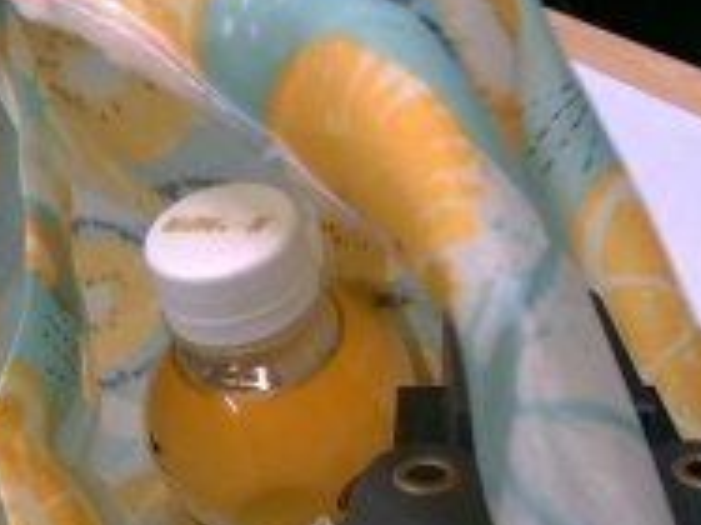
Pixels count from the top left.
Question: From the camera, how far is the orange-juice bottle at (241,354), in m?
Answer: 0.157

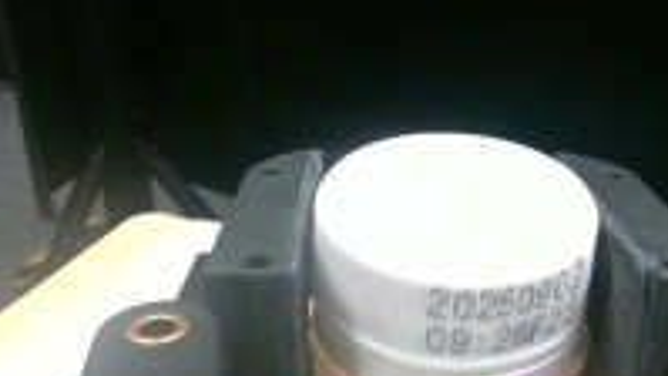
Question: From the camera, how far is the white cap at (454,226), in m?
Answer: 0.085

